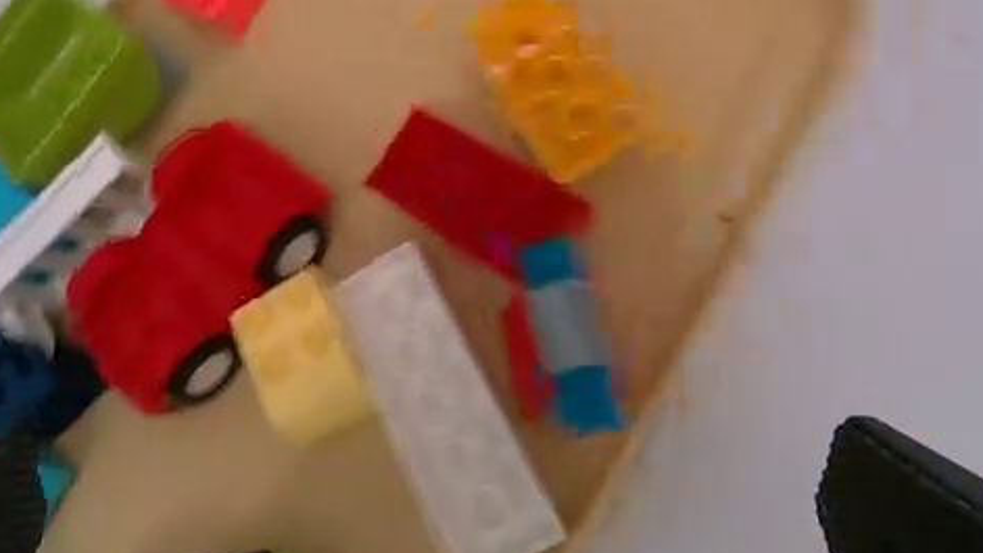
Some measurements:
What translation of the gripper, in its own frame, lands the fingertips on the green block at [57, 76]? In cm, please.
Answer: Left by 13.9 centimetres, down by 2.8 centimetres, forward by 21.7 centimetres.
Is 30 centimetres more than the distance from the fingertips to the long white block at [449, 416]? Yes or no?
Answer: Yes.
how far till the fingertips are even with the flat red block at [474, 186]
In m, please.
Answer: 0.150 metres.
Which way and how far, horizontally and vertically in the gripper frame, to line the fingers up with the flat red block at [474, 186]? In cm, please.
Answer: Right by 1.3 centimetres, down by 4.0 centimetres.
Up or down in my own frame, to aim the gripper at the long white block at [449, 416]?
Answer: Down.
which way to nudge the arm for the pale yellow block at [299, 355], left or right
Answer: Left.
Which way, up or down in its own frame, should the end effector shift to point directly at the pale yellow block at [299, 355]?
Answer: Down.
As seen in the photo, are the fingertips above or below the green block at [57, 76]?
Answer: Below.
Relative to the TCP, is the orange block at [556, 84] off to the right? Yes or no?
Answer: Yes.
